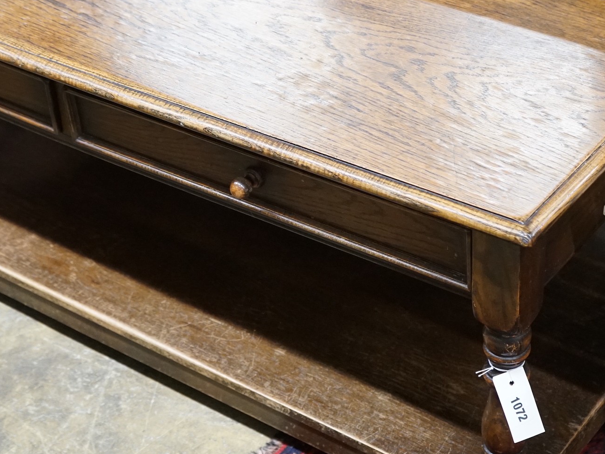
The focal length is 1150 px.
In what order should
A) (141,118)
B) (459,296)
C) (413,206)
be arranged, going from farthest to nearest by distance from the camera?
(459,296) > (141,118) > (413,206)

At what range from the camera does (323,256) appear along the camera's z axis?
91.0 inches

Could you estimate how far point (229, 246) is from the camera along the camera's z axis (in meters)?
2.34

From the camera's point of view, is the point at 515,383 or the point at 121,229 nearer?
the point at 515,383

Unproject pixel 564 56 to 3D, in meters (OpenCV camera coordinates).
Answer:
(0.39, -0.25, 1.73)

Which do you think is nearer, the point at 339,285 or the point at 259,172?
the point at 259,172

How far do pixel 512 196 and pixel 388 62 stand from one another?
1.22 feet

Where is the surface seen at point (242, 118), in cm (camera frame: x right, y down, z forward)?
(-9, -16, 166)

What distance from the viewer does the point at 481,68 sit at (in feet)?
5.68

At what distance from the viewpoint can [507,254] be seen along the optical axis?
1499mm

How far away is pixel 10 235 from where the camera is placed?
2410mm

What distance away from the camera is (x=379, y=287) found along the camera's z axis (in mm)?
2223

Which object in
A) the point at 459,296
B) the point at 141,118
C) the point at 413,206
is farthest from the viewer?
the point at 459,296

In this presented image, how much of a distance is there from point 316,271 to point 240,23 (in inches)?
23.4

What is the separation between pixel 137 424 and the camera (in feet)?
7.13

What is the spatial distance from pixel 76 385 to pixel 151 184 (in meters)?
0.50

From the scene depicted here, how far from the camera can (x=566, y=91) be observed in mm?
1662

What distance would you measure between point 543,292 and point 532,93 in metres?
0.28

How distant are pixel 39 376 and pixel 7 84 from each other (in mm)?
611

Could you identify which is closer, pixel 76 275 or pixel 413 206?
pixel 413 206

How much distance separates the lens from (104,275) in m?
2.29

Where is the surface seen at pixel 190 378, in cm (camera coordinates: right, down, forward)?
(-21, 28, 215)

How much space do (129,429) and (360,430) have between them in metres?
0.48
